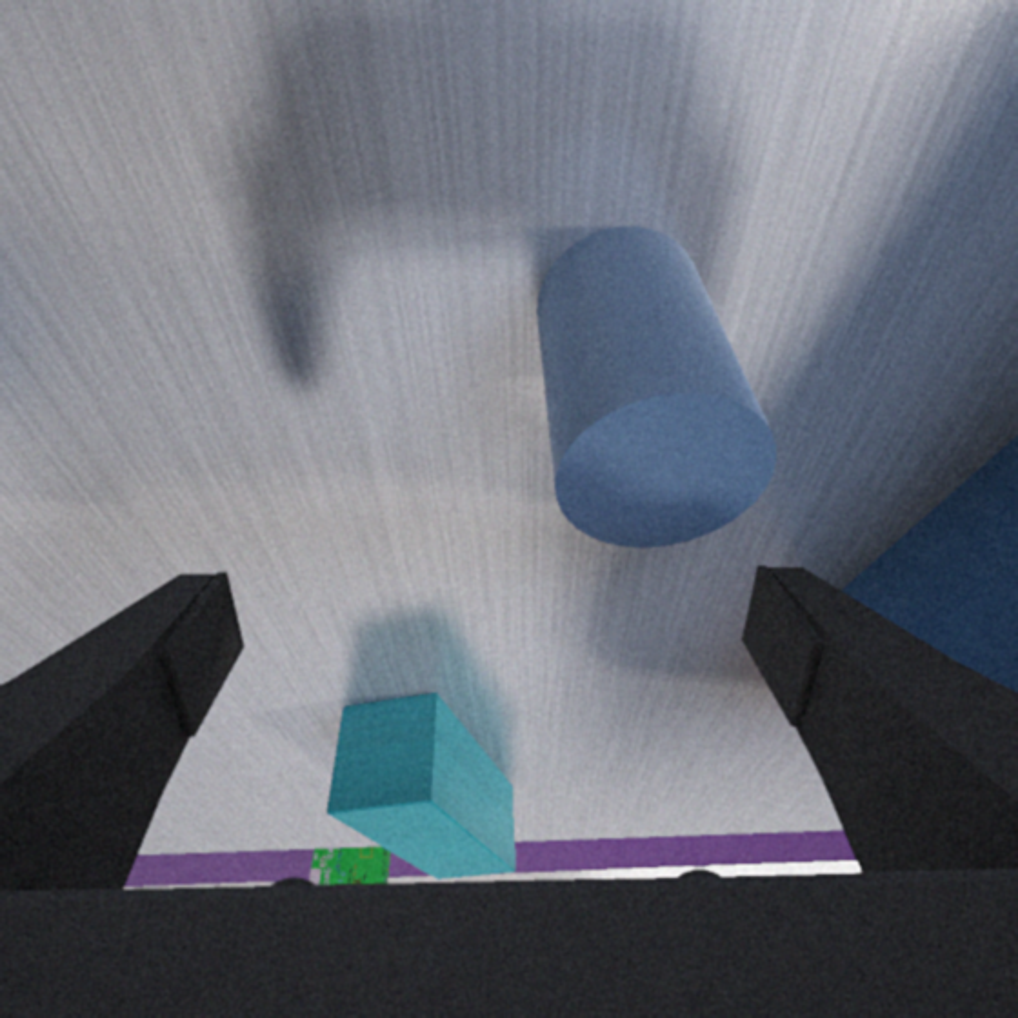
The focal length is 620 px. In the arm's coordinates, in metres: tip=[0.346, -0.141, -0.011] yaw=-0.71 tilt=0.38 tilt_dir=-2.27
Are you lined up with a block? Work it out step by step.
Block: pixel (422, 788)
Where the gripper would land: (493, 469)
Offset right in the image ≈ -0.025 m
Offset up in the image ≈ -0.117 m
Image right, in the arm's axes = (cos(yaw), sin(yaw)) = (cos(-0.71), sin(-0.71)) = (0.758, -0.652)
Image up, in the arm's axes = (-sin(yaw), cos(yaw)) = (0.652, 0.758)
Move = offset right * image right + offset up * image up = -0.025 * (0.758, -0.652) + (-0.117) * (0.652, 0.758) = (-0.095, -0.072) m
New position = tip + move = (0.346, -0.141) + (-0.095, -0.072) = (0.251, -0.213) m
Length of the move = sqrt((-0.095)^2 + (-0.072)^2) = 0.119 m
Lined up (within 0.02 m)? 0.119 >= 0.02, so no
